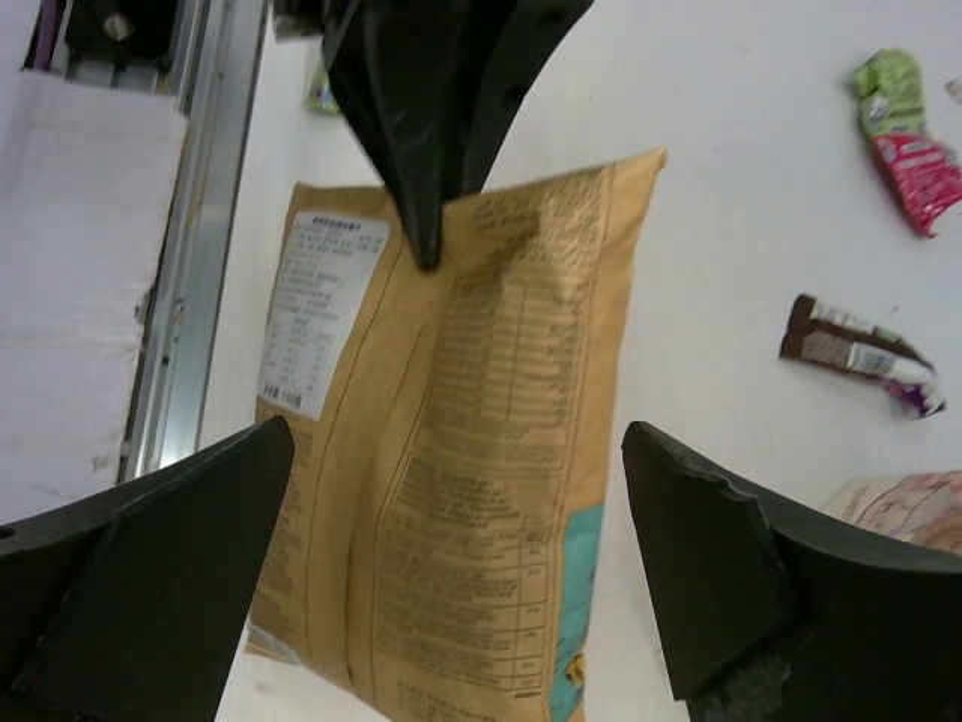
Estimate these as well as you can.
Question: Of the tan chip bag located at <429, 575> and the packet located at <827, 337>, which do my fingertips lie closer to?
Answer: The tan chip bag.

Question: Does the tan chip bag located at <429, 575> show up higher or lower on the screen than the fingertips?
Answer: Lower.

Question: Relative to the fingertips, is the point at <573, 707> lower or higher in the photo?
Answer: Lower.

